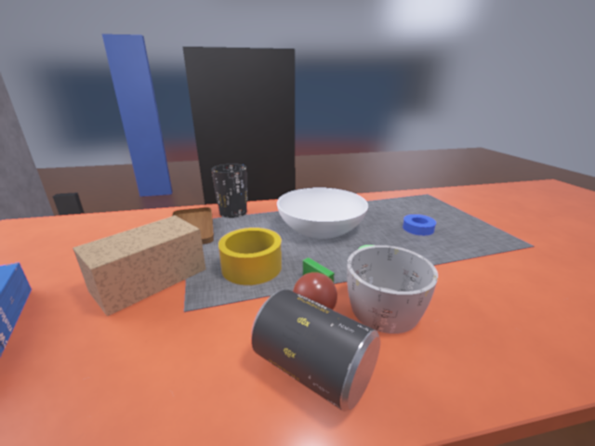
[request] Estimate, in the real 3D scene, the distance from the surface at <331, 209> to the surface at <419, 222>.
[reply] 18.4 centimeters
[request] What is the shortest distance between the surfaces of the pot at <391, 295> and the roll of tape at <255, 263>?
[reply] 11.0 centimeters
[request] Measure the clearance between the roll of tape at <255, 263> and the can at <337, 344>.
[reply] 9.7 centimeters
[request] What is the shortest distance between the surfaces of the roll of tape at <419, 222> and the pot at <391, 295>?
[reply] 18.7 centimeters
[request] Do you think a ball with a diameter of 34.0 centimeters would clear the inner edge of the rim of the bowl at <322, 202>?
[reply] No
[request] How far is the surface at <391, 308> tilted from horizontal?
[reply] 85°
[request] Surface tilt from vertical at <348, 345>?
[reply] 71°
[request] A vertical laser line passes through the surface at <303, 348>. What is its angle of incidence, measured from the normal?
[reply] 52°
